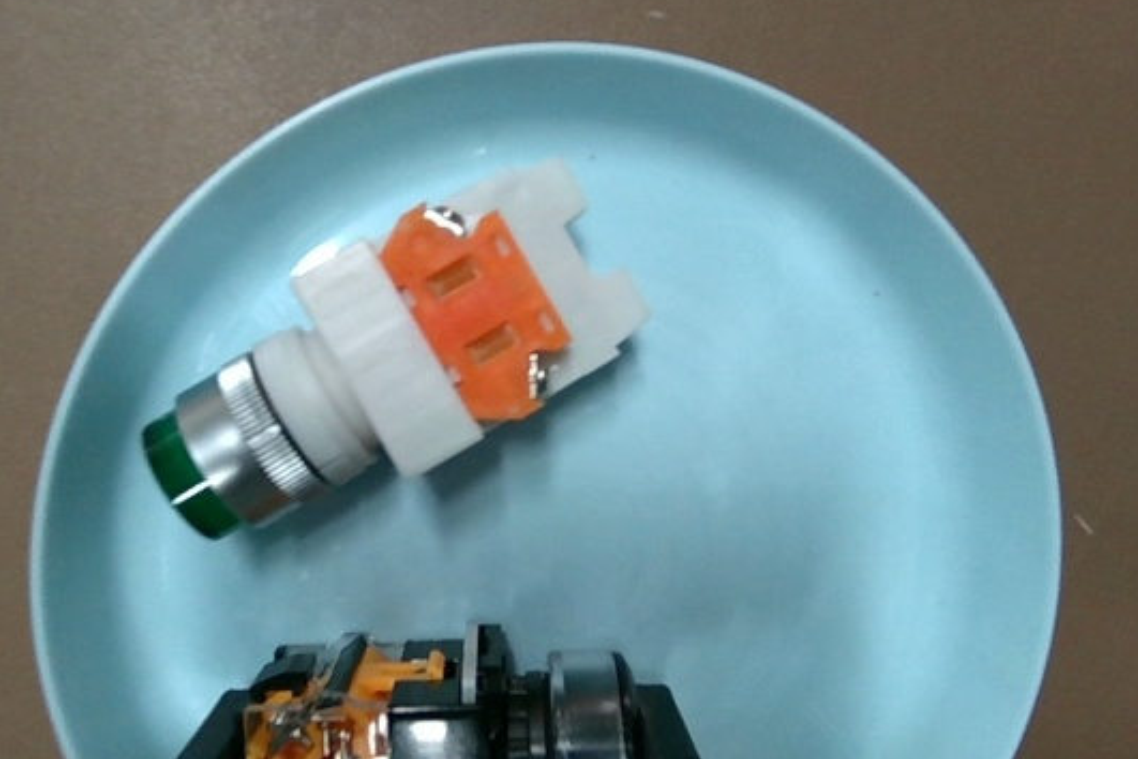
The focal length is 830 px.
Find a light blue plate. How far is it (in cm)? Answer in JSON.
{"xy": [791, 507], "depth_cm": 16.5}
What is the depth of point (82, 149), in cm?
15.0
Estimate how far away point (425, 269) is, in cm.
12.9
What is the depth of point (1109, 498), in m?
0.174
